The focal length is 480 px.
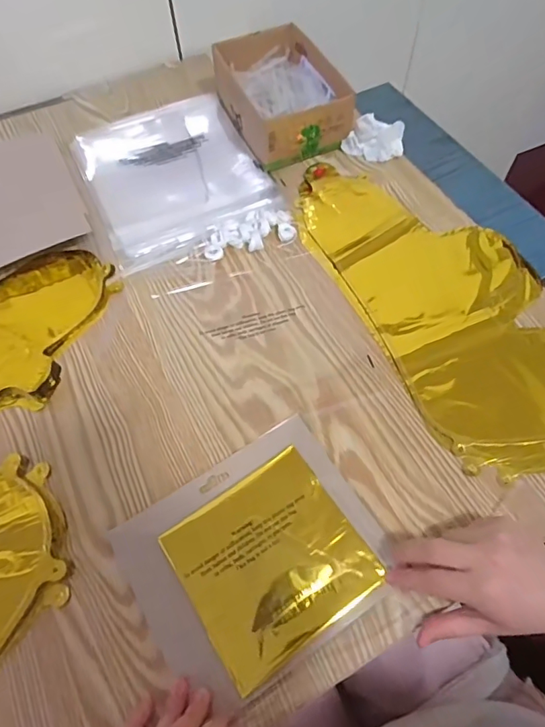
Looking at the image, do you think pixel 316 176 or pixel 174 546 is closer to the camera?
pixel 174 546

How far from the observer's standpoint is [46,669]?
1.164 ft

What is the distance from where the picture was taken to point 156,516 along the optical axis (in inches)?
16.02

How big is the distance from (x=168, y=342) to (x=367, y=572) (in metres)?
0.287

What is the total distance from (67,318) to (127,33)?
472mm

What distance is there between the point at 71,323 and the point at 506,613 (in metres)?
0.465

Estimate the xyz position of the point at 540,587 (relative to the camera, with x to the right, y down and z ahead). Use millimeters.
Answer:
(190, 159, 337)

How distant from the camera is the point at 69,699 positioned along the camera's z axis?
1.136 feet

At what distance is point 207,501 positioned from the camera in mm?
416

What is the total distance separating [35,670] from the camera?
0.354 meters

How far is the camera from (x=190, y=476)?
1.394 feet

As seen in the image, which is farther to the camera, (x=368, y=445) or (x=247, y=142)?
(x=247, y=142)

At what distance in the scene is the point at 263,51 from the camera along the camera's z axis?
66.6 centimetres

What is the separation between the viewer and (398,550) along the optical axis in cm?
37.3

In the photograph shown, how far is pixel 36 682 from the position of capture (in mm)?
350

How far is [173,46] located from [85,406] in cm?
60.5

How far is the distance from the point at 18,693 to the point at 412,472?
1.141ft

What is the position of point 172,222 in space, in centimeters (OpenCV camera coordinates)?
(-12.1, -17.0, 57.5)

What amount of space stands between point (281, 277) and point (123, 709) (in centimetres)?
41.1

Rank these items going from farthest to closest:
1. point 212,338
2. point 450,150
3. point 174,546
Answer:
point 450,150 → point 212,338 → point 174,546

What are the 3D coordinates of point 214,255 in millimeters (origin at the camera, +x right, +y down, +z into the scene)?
(-66, -122, 541)

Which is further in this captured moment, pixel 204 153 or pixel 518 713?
pixel 204 153

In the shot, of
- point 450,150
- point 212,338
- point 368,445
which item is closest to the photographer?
point 368,445
